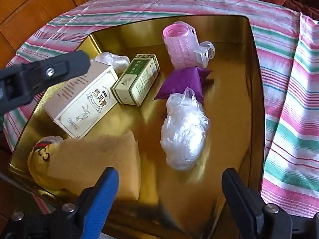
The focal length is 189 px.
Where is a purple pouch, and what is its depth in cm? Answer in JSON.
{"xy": [186, 82], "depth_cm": 20.7}
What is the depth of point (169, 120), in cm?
16.8
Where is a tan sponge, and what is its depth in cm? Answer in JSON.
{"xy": [103, 160], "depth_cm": 14.8}
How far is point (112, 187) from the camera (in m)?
0.101
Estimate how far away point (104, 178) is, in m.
0.098
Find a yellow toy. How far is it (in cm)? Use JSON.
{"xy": [40, 154], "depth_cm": 15.9}
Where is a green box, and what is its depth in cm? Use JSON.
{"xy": [137, 82], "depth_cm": 22.5}
